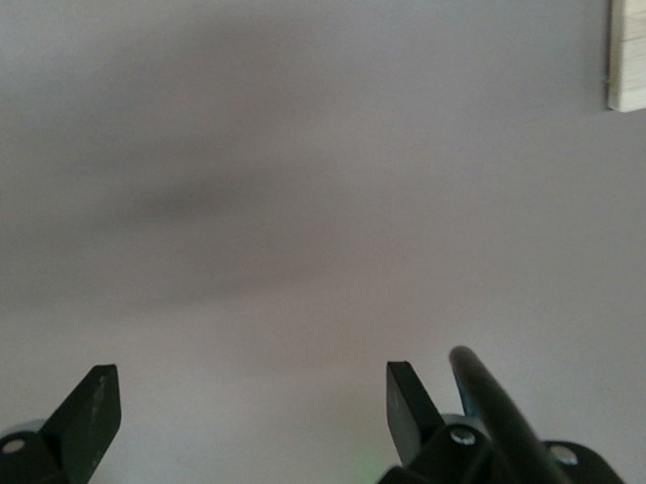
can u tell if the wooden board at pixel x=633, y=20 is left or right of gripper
right
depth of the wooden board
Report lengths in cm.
32.3
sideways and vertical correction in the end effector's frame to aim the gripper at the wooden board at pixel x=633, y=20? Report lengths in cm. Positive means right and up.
[26.4, 17.1]
